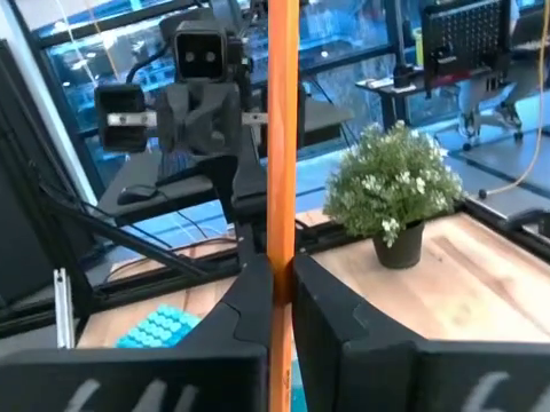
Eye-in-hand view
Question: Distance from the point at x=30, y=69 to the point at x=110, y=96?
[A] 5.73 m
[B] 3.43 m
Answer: B

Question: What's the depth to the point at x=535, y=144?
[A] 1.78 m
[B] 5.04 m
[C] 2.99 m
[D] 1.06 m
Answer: C

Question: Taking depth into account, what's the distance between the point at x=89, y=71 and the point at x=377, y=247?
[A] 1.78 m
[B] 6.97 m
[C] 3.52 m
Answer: C

